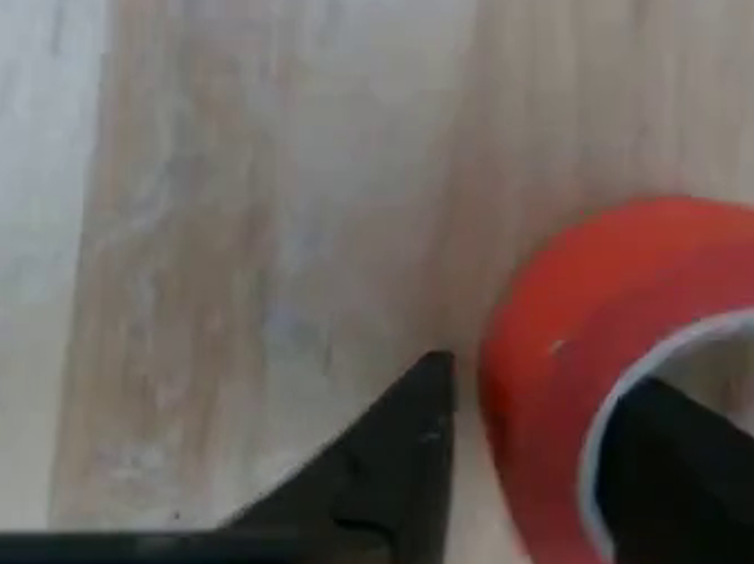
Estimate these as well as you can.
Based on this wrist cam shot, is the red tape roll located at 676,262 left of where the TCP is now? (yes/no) no
